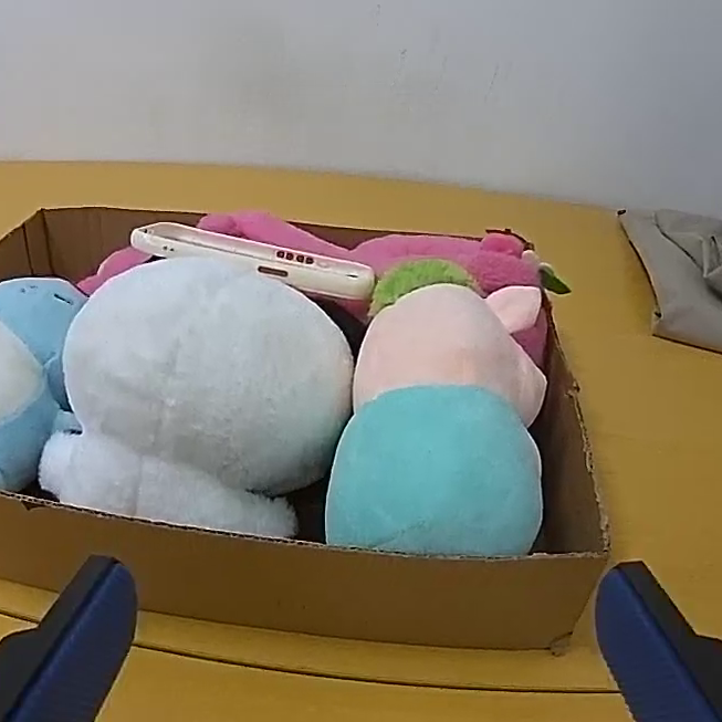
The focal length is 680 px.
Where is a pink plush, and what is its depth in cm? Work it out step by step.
Pixel: (442, 332)
Edges: (363, 340), (528, 356)
Size in pixels = √((528 − 363)² + (356 − 340)²) = 166 px
Real size ≈ 8.9 cm
Depth = focal length × real size ÷ size in pixels = 680 × 8.9 ÷ 166 = 36.5 cm
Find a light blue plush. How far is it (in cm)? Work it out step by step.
Pixel: (436, 467)
Edges: (331, 467), (539, 472)
Size in pixels = √((539 − 331)² + (472 − 467)²) = 208 px
Real size ≈ 9.9 cm
Depth = focal length × real size ÷ size in pixels = 680 × 9.9 ÷ 208 = 32.4 cm
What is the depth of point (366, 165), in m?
0.95
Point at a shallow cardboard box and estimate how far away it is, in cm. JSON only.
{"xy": [301, 586], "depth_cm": 30.8}
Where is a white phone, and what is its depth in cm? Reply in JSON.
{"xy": [325, 276], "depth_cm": 40.2}
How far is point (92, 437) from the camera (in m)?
0.33
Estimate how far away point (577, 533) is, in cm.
33.1
